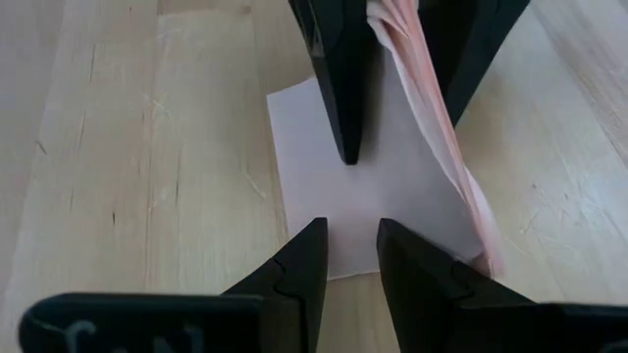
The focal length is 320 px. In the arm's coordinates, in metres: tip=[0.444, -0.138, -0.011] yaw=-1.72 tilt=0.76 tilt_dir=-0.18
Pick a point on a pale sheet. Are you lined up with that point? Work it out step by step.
Pale sheet: pixel (372, 196)
Going straight down, the gripper lands at: (346, 235)
Offset right in the image ≈ 0.008 m
Offset up in the image ≈ 0.010 m
Image right, in the arm's axes = (cos(yaw), sin(yaw)) = (cos(-1.72), sin(-1.72)) = (-0.149, -0.989)
Image up, in the arm's axes = (-sin(yaw), cos(yaw)) = (0.989, -0.149)
Move = offset right * image right + offset up * image up = 0.008 * (-0.149, -0.989) + 0.010 * (0.989, -0.149) = (0.009, -0.009) m
Target = tip + move = (0.444, -0.138) + (0.009, -0.009) = (0.453, -0.147) m
Distance to move = sqrt(0.009^2 + (-0.009)^2) = 0.013 m
Lined up (within 0.02 m)? 0.013 < 0.02, so yes
